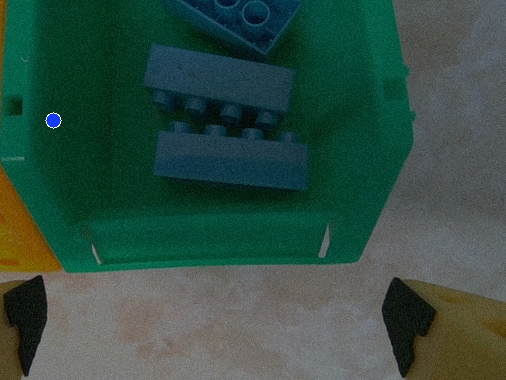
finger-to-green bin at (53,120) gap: 8.0 cm
